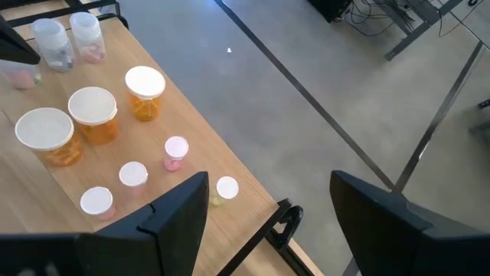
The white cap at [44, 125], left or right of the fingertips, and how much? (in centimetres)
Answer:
Left by 21.4 centimetres.
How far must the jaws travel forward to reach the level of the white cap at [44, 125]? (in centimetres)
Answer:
13.6 centimetres.
